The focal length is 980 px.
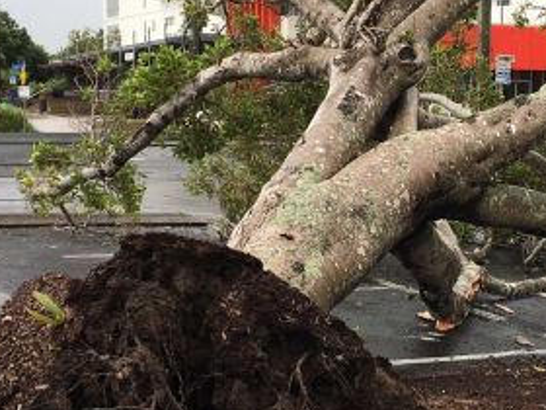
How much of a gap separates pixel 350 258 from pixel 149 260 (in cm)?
112

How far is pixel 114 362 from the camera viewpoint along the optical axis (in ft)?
10.7

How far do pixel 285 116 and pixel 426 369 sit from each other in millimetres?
3315

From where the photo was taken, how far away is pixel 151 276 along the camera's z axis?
3555 millimetres

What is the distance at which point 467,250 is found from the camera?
1138 cm

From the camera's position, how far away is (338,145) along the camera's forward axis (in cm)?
512

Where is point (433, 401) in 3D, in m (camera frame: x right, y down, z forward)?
(0.87, 1.06, 5.31)

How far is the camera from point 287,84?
30.2ft

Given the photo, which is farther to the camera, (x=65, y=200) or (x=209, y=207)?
(x=209, y=207)

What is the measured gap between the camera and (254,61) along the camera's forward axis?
648cm

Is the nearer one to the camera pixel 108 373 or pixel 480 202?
pixel 108 373

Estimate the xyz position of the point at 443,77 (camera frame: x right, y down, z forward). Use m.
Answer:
(1.91, -1.43, 10.86)

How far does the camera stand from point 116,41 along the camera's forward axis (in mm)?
60431

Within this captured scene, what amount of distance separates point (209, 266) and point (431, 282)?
2920 mm

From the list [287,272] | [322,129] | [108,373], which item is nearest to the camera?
[108,373]

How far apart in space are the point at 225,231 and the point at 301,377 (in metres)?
7.81

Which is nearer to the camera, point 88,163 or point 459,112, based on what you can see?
point 88,163

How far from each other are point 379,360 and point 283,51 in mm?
3162

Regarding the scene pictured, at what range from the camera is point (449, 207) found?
5286 millimetres

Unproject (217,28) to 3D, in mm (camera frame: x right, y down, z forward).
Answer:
(-522, -1685, 9442)

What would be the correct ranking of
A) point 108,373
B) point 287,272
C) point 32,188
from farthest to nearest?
point 32,188, point 287,272, point 108,373

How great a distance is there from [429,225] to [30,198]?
2.44 meters

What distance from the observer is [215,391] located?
3332 mm
